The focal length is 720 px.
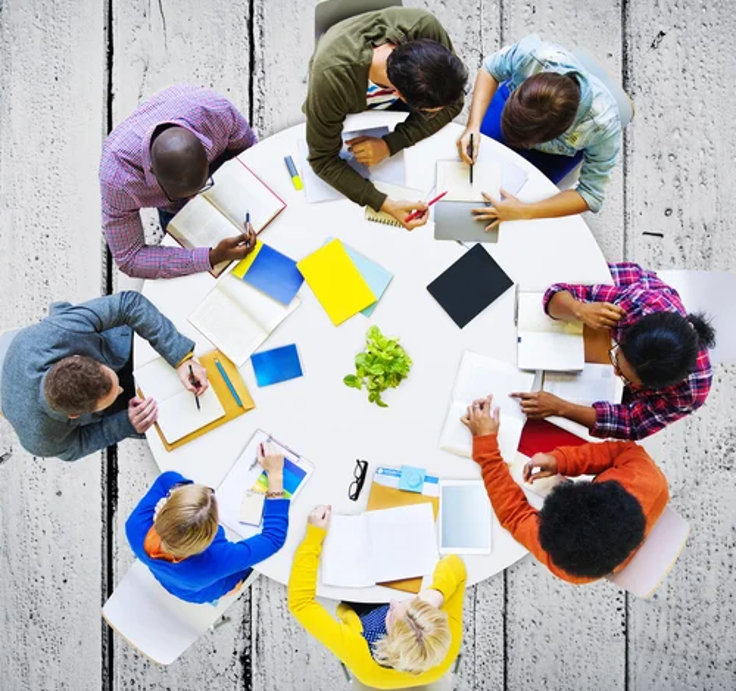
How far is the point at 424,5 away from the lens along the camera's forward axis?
2757 mm

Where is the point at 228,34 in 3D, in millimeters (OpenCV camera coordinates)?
(-519, -1158, 2739)

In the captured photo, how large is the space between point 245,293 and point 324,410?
40 cm

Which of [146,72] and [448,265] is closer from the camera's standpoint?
[448,265]

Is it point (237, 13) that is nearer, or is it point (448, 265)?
point (448, 265)

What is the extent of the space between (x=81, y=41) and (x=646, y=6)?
83.8 inches

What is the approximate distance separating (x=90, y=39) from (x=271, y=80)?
2.28ft

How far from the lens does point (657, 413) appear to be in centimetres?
203

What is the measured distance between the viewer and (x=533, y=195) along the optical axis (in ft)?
6.86

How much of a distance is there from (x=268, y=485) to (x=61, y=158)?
157 centimetres

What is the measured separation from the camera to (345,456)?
2006 mm

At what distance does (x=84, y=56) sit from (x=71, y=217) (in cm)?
61

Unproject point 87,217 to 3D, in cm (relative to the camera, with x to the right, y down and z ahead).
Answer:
(-105, -48, 272)

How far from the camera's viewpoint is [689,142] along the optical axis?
2743 millimetres

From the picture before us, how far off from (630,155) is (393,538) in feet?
5.66

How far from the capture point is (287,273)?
2.04 metres

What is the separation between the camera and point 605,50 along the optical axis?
9.09 ft

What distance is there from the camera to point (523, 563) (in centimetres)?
269

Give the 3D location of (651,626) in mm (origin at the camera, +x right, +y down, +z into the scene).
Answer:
(1071, 1063, 2707)

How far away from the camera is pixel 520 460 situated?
2010 mm

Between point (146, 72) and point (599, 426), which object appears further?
point (146, 72)
